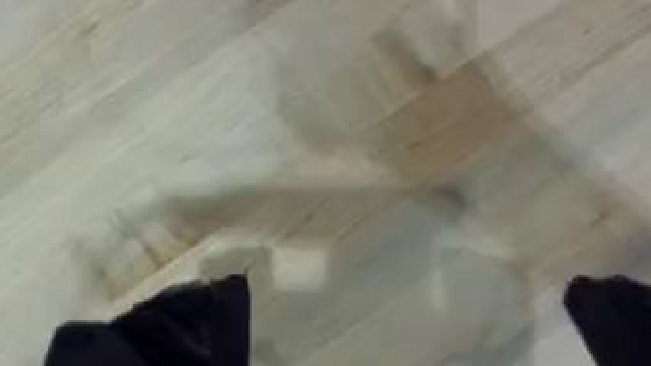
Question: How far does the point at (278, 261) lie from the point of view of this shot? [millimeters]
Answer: 416

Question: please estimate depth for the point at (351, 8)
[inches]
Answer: 17.2

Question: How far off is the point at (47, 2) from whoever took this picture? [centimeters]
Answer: 42.6

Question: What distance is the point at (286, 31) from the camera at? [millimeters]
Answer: 433

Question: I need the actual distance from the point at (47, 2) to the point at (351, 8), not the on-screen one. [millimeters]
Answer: 186

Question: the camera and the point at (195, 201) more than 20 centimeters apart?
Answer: yes

